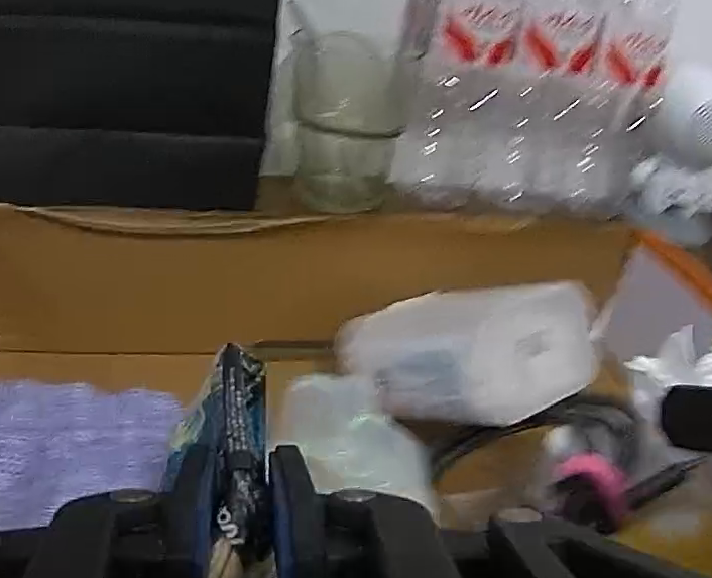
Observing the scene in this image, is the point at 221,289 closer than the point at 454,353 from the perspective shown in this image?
No

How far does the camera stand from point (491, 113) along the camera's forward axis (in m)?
0.498

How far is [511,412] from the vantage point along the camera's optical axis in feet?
0.821

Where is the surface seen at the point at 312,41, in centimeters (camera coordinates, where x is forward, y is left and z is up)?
(48.0, 2.6, 16.3)

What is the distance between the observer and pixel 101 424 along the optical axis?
251 millimetres

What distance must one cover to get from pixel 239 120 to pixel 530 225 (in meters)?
0.164

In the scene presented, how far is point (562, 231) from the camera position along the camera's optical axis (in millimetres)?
344

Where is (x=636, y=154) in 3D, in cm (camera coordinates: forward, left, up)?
(55.1, -22.0, 10.1)

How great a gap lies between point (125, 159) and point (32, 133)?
5.3 centimetres

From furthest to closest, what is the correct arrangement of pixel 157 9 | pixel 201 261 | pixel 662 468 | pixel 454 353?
pixel 157 9 > pixel 201 261 > pixel 454 353 > pixel 662 468

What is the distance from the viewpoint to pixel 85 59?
359mm

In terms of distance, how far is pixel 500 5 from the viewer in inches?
17.91

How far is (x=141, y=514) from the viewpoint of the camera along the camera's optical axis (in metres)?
0.096

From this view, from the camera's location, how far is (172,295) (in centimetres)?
30.8

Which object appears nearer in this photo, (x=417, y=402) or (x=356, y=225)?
(x=417, y=402)

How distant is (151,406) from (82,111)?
0.185 metres

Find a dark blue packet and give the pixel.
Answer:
[233,438]

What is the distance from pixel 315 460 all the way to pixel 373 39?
369 millimetres
